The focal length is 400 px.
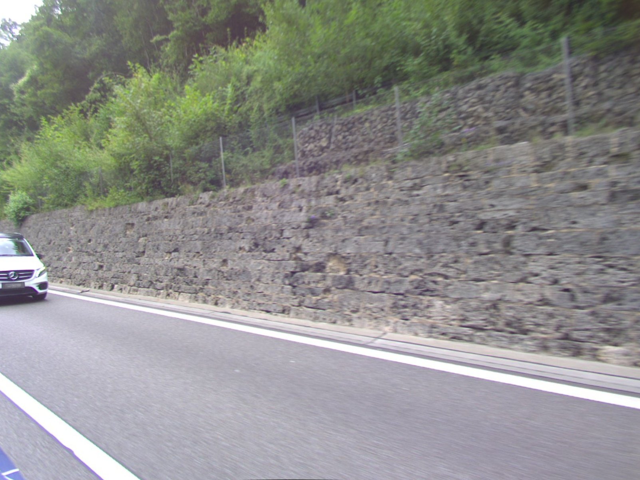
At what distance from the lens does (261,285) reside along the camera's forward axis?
27.2ft

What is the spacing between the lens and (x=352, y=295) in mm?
6815

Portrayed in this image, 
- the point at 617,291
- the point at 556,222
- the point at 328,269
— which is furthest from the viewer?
the point at 328,269

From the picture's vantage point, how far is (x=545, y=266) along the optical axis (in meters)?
5.32

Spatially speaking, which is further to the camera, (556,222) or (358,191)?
(358,191)

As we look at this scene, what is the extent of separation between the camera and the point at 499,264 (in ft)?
18.6

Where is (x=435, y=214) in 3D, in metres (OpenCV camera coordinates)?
(1.81, -0.39, 6.42)

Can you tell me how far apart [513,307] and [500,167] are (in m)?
1.99

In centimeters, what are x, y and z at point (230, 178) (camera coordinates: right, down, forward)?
(-253, -170, 1110)

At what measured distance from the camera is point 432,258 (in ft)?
20.6

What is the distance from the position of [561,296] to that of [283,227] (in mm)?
5020

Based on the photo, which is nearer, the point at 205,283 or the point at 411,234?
the point at 411,234

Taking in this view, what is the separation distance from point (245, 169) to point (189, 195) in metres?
1.71

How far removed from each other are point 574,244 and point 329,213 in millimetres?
3974

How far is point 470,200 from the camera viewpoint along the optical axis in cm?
610

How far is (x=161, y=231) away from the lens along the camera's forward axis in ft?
37.1

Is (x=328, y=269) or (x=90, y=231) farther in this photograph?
(x=90, y=231)

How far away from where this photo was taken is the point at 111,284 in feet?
40.6

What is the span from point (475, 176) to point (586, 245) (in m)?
1.71

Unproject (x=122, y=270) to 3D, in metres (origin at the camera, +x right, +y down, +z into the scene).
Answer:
(-6.15, 0.91, 12.04)

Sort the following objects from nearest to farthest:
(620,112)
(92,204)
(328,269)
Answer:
(620,112)
(328,269)
(92,204)

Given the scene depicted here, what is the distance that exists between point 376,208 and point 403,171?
76 cm

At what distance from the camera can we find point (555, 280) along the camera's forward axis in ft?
17.0
